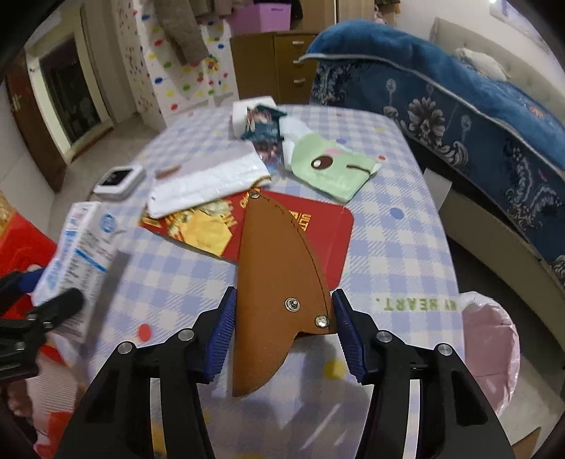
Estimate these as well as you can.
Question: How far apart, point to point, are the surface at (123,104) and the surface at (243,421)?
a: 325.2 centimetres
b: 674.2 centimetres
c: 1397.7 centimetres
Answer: a

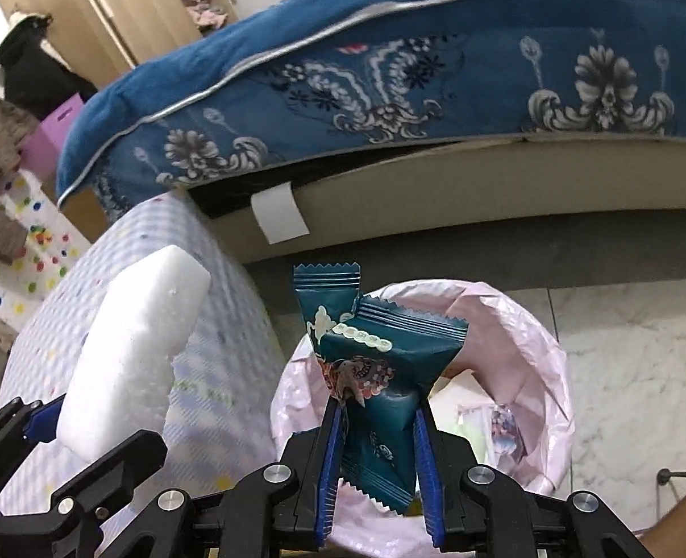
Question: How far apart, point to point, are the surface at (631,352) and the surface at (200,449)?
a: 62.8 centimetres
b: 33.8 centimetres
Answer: a

